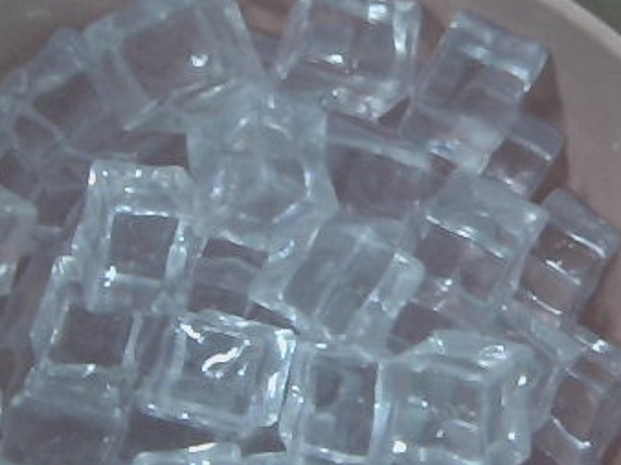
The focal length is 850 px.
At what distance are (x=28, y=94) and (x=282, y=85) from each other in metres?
0.05

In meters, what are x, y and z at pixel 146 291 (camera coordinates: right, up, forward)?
(-0.032, -0.011, 0.174)

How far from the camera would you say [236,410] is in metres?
0.18

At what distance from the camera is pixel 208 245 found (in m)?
0.17

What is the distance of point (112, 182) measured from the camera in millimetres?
171

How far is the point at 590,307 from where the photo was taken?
0.659 ft

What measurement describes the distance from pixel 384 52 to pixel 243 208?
0.04m

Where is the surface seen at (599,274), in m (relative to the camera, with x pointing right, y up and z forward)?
(0.067, -0.010, 0.193)

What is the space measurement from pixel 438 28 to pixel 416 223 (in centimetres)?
4.0

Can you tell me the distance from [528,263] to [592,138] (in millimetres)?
32

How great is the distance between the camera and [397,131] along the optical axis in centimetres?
17.1

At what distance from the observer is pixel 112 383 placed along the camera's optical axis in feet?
0.58

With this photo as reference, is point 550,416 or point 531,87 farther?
point 550,416

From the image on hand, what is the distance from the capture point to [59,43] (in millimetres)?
164

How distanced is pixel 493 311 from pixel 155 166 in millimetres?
75

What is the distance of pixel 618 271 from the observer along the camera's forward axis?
0.19 meters

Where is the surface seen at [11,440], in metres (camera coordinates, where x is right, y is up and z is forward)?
(-0.058, -0.040, 0.178)

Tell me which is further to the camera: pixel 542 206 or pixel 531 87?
pixel 542 206

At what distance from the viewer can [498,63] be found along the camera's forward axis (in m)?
0.16

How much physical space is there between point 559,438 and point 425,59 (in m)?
0.09
